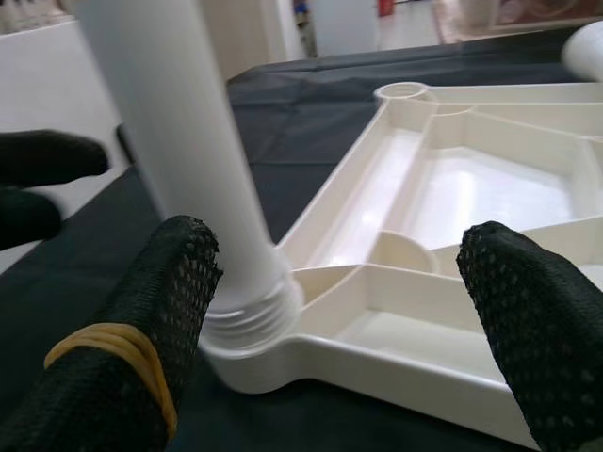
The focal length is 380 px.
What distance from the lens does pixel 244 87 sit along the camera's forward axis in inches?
31.63

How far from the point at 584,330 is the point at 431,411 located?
12.3cm

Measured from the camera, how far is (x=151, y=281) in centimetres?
7.0

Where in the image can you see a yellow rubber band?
(126, 341)

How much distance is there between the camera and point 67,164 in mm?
205

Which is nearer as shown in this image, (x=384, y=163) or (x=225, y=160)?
(x=225, y=160)

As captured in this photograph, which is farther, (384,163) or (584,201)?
(384,163)

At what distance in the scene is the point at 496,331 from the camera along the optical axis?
8.1 centimetres

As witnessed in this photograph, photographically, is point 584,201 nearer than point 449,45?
Yes

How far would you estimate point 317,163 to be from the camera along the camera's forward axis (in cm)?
41.7

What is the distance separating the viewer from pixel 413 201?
31.1cm

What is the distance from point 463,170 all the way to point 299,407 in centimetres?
25.2

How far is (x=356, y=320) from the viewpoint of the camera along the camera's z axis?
208mm

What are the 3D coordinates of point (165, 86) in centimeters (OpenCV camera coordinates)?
(-4.7, -4.7, 13.1)

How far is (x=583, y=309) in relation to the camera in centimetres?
6.3

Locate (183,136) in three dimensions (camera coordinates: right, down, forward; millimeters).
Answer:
(-43, -31, 140)

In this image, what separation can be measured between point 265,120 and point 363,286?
43.1 centimetres

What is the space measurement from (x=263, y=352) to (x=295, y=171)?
253mm
